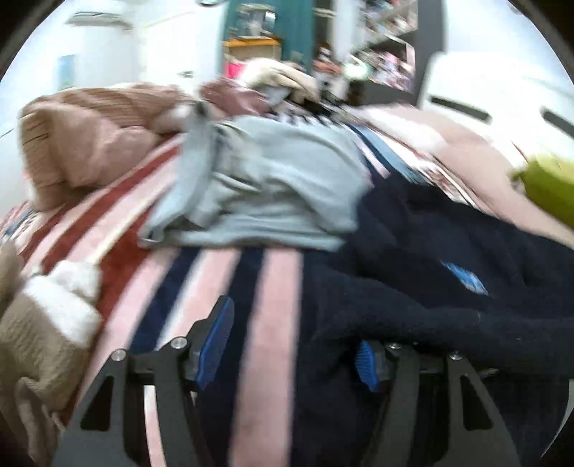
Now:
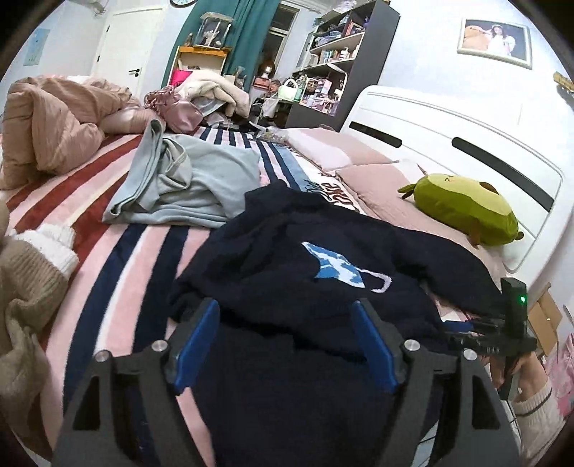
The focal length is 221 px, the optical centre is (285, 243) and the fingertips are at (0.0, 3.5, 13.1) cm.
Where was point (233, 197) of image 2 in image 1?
[331, 199]
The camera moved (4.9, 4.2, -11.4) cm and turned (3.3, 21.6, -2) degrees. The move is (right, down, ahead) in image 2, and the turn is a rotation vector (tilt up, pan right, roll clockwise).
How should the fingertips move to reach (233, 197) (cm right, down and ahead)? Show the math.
In image 1: (331, 199)
Lens distortion: too large to triangulate
Depth by eye ~ 35.7 cm
Right of the camera ~ -8.8 cm
Down from the camera ~ -7.7 cm
Offset = (right, down, depth) - fingertips = (-8.8, -7.7, 35.7) - (0.0, 3.5, 13.1) = (-8.8, -11.2, 22.6) cm
If I closed now, would that point be between the fingertips? no
